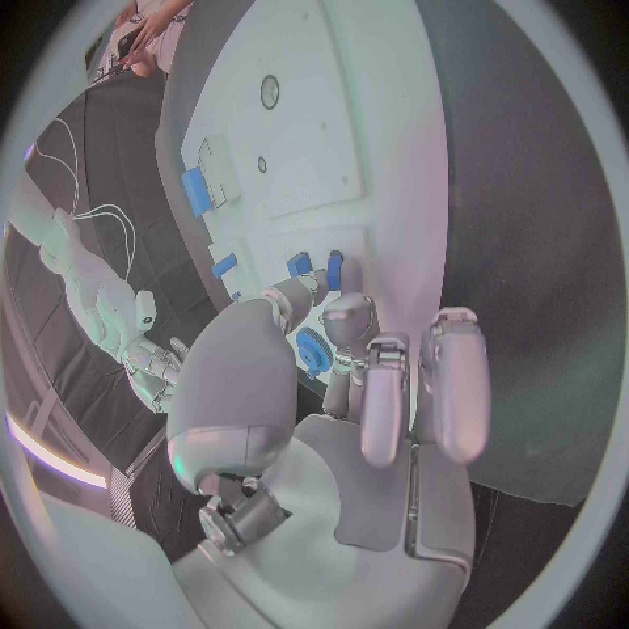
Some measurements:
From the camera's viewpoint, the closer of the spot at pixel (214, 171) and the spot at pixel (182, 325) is the spot at pixel (214, 171).
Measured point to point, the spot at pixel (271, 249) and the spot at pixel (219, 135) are 133 millimeters apart.
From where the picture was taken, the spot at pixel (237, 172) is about 168 millimeters away.
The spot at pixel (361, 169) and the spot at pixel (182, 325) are 1261 millimeters apart.
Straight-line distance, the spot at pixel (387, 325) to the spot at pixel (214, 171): 239 millimeters.
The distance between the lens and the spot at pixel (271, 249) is 192 millimeters.
